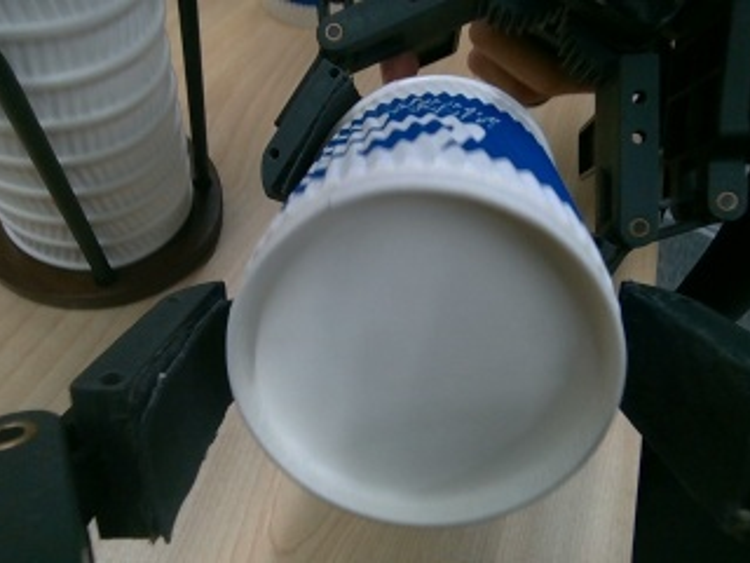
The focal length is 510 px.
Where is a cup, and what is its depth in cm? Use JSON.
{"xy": [425, 338], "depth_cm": 6.7}
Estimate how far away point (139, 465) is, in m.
0.06
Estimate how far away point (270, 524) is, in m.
0.18
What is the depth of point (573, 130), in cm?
33.7
